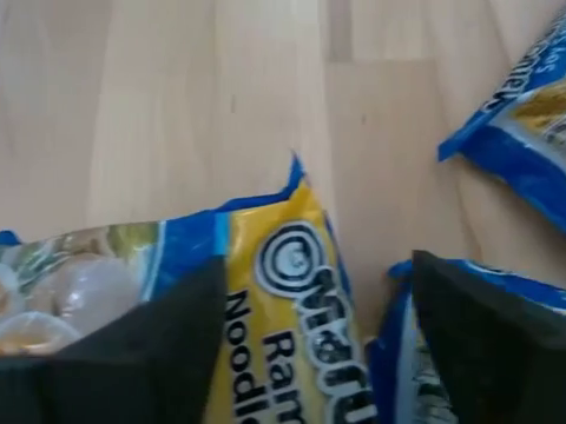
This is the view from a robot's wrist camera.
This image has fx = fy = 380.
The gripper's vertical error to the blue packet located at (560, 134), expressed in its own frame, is 3.6 cm up.
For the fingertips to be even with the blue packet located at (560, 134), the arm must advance 3.0 cm.
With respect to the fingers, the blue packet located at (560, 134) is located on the right.
